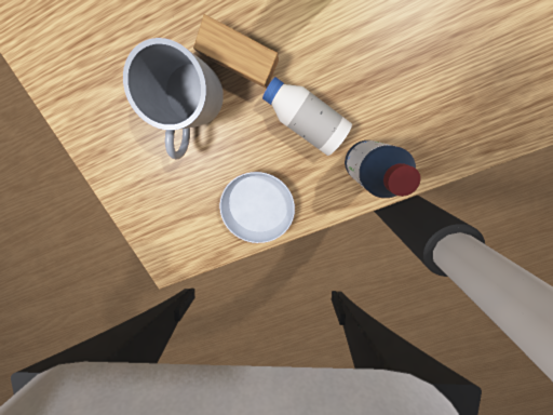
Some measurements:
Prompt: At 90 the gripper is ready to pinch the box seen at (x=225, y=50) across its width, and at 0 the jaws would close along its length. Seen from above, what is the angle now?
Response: 25°

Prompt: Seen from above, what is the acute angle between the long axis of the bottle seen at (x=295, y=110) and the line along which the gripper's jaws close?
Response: 34°

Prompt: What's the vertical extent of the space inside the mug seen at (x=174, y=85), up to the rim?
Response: 8.5 centimetres

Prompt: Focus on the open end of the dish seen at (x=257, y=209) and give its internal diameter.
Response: 10.6 centimetres

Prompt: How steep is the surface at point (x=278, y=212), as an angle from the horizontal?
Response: 0°

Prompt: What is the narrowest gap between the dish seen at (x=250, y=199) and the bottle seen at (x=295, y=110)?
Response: 6.4 centimetres

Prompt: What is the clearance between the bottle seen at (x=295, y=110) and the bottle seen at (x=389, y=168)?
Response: 2.5 centimetres

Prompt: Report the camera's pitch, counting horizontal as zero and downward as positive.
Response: 71°

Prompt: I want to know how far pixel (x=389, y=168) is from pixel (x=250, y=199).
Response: 20.4 centimetres

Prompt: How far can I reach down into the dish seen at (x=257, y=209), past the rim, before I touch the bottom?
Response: 2.0 centimetres

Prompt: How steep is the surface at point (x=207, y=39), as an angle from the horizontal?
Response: 0°

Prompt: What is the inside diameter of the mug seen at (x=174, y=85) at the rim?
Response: 7.6 centimetres

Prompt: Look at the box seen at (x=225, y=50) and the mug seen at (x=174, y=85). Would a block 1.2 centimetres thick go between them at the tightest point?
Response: no

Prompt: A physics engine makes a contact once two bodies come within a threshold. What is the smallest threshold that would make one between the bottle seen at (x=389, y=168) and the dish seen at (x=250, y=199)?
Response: 8.5 centimetres

